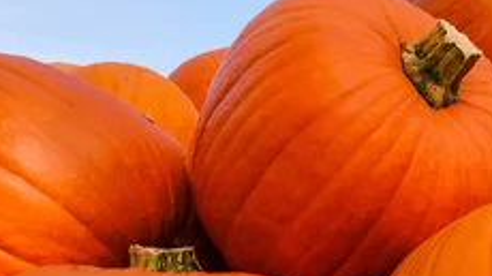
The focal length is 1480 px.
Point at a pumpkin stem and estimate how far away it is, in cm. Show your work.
Position in the image: (439, 63)
Edge pixels: (426, 101), (452, 26)
Span in the image = √((452 - 426)² + (101 - 26)²) = 79 px
Actual span ≈ 5.3 cm
Depth = focal length · actual span / span in the image = 1480 · 5.3 / 79 = 99.3 cm
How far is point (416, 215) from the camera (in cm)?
98.1
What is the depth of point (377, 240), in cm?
98.5
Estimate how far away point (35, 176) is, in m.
1.038
